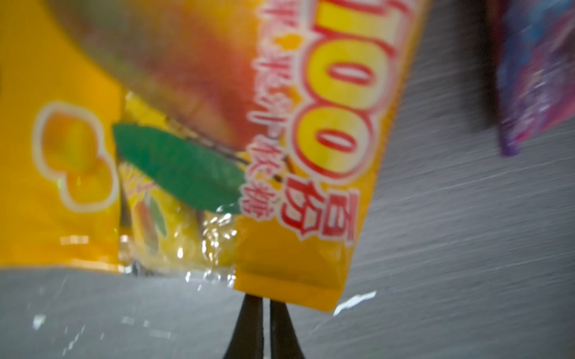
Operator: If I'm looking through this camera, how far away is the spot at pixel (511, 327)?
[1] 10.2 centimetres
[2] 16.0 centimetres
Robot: [2] 16.0 centimetres
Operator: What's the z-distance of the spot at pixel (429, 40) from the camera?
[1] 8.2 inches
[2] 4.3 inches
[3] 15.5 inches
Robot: [2] 4.3 inches
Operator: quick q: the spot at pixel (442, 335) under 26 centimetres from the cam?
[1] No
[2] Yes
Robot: [2] Yes
